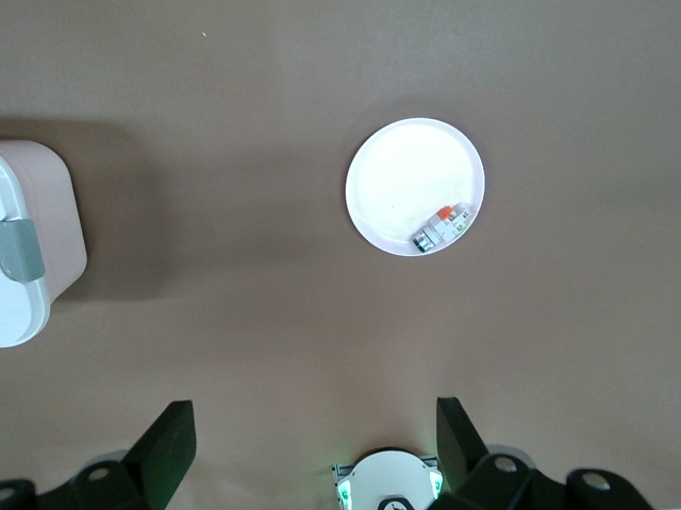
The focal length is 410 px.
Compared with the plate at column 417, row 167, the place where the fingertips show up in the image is lower.
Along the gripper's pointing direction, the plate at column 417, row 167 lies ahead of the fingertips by 401mm.
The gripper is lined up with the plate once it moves 114mm to the right and 133mm up.
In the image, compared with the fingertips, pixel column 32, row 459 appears lower.
